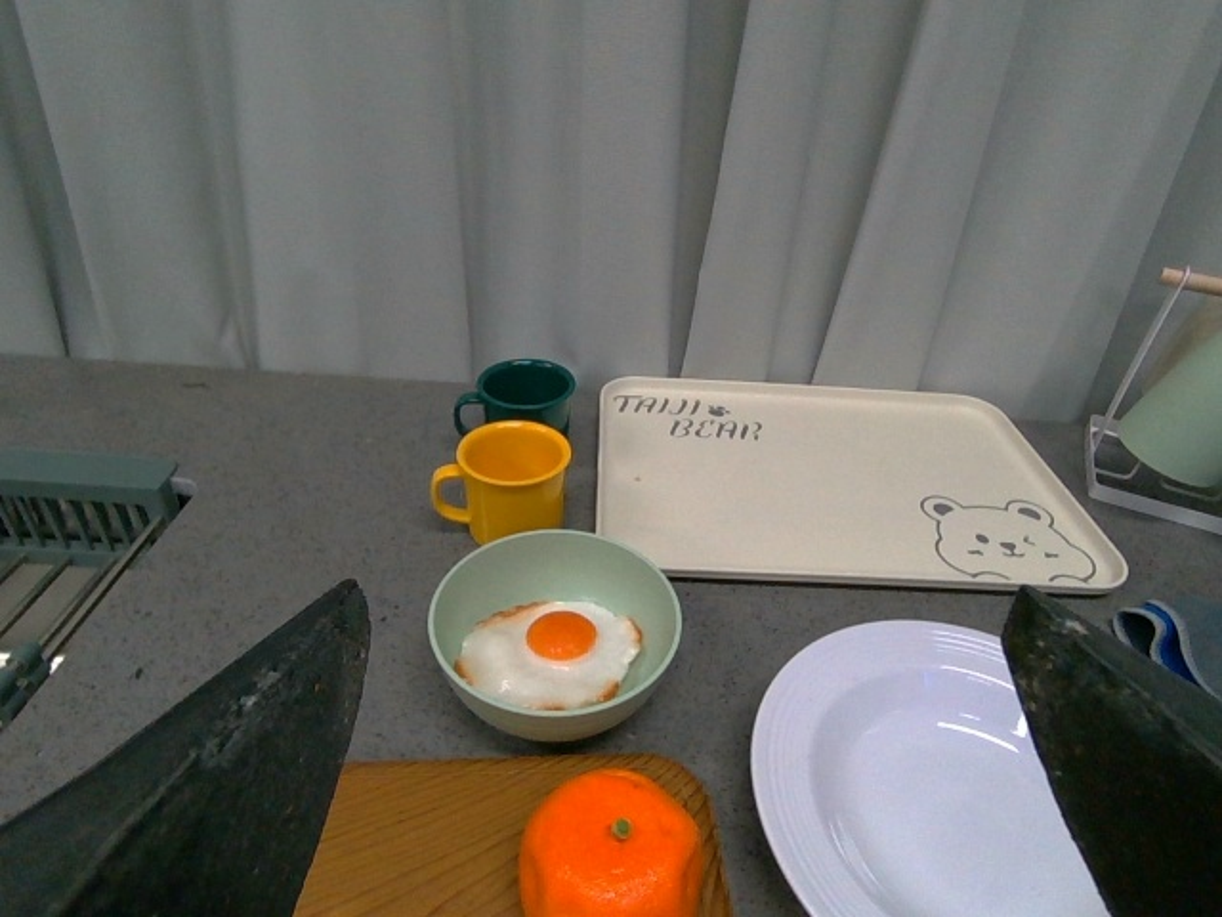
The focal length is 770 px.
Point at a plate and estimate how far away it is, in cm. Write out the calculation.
Position in the image: (728, 478)
Edges: (599, 474), (1072, 494)
Apparent span = sqrt((1072 - 599)^2 + (494 - 474)^2) = 473 px
Physical span: about 38.5 cm
Distance from the camera = focal length * physical span / apparent span = 770 * 38.5 / 473 = 62.7 cm
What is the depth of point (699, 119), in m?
0.607
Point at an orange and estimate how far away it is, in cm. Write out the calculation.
Position in the image: (608, 841)
Edges: (522, 842), (699, 842)
Apparent span = 699 - 522 = 177 px
Physical span: about 6.9 cm
Distance from the camera = focal length * physical span / apparent span = 770 * 6.9 / 177 = 30.0 cm
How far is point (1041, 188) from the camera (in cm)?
61.0
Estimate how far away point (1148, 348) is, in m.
0.615
